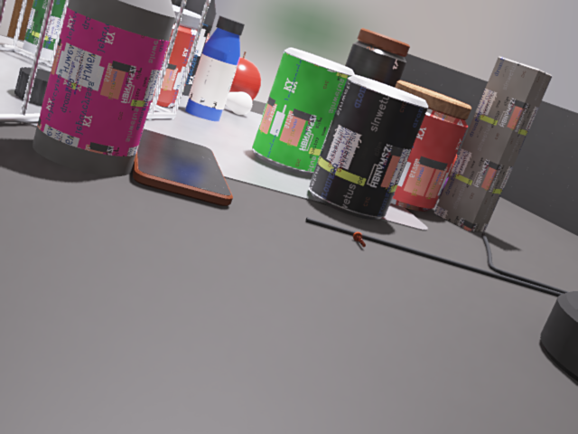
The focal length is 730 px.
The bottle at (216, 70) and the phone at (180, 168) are 29.9 cm apart.
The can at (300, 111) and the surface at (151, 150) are 18.2 cm apart.
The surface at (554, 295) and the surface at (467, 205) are 16.0 cm apart.
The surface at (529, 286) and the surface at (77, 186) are 36.9 cm apart.
